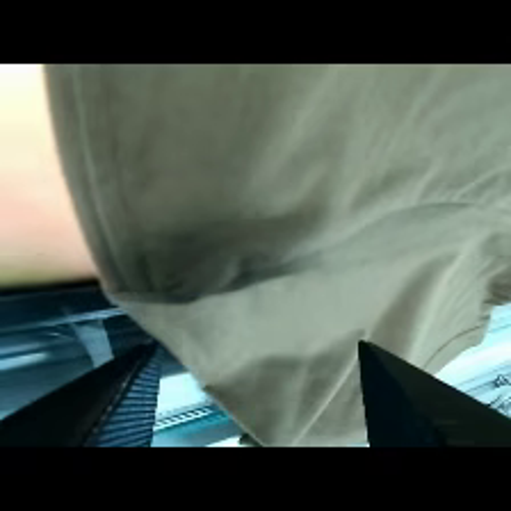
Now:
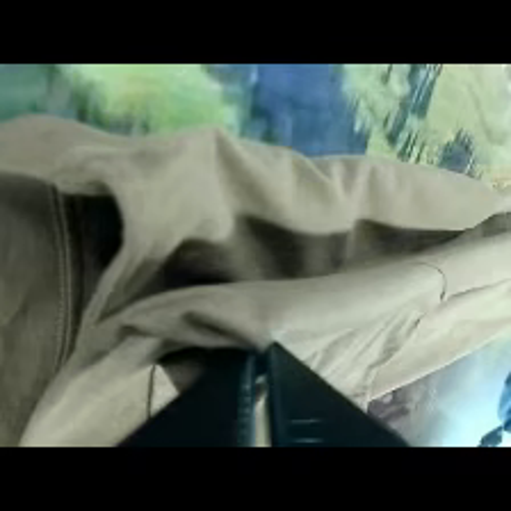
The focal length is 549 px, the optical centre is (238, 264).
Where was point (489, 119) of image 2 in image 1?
out of view
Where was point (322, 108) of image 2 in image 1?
out of view
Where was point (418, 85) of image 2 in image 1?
out of view
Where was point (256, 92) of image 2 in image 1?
out of view
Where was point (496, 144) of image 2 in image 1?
out of view
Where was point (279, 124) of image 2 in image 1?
out of view
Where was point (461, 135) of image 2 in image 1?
out of view
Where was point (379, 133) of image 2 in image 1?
out of view
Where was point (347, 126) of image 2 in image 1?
out of view
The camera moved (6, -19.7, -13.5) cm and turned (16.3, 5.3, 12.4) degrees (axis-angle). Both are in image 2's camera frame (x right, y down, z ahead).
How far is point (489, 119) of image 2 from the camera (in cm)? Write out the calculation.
Match in image 1: out of view, so can't triangulate
Depth by eye ≈ 36.7 cm
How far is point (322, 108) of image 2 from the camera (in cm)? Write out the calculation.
Match in image 1: out of view, so can't triangulate
Depth by eye ≈ 24.8 cm
